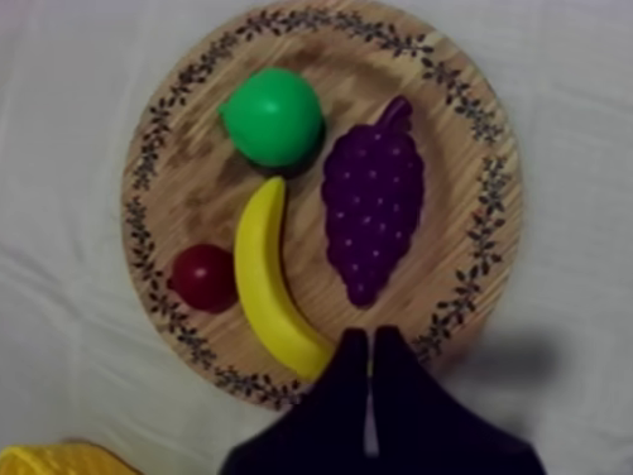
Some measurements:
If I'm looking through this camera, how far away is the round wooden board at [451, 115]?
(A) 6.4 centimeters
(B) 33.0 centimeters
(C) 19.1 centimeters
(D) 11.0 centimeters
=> B
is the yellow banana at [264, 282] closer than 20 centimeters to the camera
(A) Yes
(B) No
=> B
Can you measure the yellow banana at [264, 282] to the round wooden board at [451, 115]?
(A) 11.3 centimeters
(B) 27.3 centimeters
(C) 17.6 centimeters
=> C
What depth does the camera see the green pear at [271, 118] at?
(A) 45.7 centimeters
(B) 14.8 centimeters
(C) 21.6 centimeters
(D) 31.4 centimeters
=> D
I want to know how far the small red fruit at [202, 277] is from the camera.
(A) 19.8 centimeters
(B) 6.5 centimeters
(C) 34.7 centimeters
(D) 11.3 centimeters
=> C
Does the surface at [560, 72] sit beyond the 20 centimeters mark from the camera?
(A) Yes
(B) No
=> A
